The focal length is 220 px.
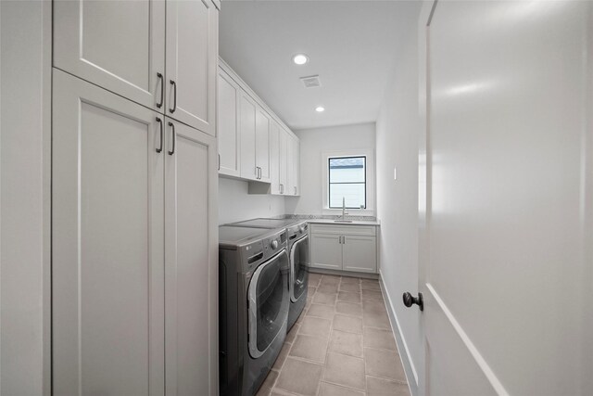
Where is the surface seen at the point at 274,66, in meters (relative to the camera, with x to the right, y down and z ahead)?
(-0.21, -1.24, 2.04)

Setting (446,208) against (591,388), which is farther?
(446,208)

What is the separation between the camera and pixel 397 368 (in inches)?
63.2

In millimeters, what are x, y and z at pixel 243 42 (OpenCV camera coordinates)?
(-428, -1250, 1730)

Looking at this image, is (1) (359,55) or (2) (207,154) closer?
(2) (207,154)

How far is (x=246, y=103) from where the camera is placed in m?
2.13

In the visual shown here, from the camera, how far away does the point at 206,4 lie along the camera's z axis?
113 cm

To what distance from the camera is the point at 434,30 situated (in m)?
0.71

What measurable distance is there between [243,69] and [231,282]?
194 centimetres

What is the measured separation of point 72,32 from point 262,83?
6.43 ft

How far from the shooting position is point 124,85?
729 millimetres

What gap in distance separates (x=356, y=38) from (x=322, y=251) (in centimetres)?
278

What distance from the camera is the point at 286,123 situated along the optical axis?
375cm

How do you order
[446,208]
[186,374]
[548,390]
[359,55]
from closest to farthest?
1. [548,390]
2. [446,208]
3. [186,374]
4. [359,55]

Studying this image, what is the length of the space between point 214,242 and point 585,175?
4.10 ft

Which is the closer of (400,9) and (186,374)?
(186,374)

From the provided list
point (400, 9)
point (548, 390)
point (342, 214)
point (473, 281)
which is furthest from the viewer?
point (342, 214)

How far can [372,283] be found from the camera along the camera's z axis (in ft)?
10.5

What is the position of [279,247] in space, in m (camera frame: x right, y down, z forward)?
(-0.13, 0.38, 1.68)

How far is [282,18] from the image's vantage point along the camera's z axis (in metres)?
1.50

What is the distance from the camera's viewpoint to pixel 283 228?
1.85m

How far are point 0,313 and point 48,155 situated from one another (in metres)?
0.43

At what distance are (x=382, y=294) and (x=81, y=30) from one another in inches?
130
